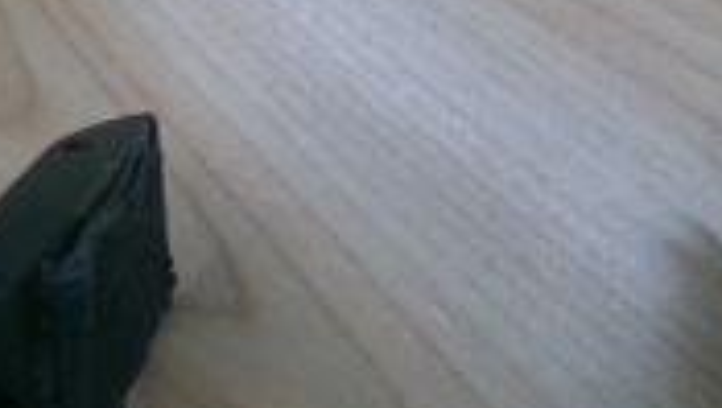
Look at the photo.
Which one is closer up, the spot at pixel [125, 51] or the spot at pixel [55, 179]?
spot at pixel [55, 179]

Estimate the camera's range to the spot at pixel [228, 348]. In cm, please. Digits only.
10.7

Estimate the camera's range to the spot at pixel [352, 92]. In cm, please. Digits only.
12.0

